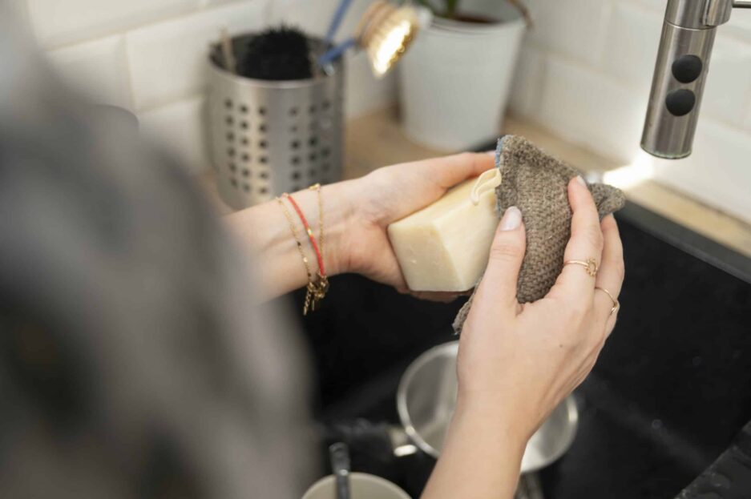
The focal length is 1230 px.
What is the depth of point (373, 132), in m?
1.108
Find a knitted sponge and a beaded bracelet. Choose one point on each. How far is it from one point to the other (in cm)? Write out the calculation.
Knitted sponge: at (540, 212), depth ≈ 79.9 cm
Beaded bracelet: at (316, 246), depth ≈ 86.1 cm
Difference in the image plane ≈ 14.9 cm
Depth difference = 86.1 - 79.9 = 6.2 cm
Distance = sqrt(difference in the image plane^2 + depth difference^2) = sqrt(14.9^2 + 6.2^2) = 16.1 cm
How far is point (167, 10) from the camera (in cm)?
95.9
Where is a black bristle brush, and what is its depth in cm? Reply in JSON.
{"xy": [276, 55], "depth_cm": 95.4}
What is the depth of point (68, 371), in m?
0.436
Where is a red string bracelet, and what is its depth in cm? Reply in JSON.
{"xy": [308, 233], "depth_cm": 85.7}
